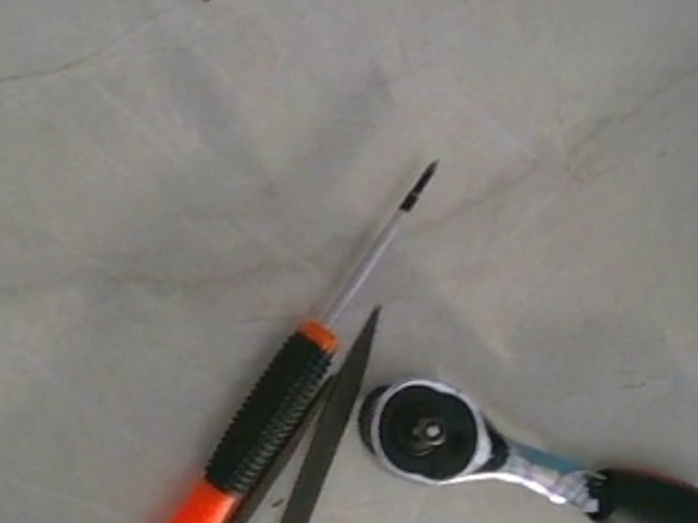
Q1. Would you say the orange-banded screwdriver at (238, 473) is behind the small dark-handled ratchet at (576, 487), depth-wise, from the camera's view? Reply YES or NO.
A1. NO

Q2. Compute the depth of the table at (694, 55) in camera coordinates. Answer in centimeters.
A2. around 24.5cm

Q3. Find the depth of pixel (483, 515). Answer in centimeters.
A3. around 24.5cm

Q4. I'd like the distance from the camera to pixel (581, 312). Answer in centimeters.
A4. around 24.6cm

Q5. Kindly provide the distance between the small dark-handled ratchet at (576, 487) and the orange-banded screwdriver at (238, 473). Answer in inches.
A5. around 4.1in

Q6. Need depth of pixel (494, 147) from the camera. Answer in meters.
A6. around 0.227m

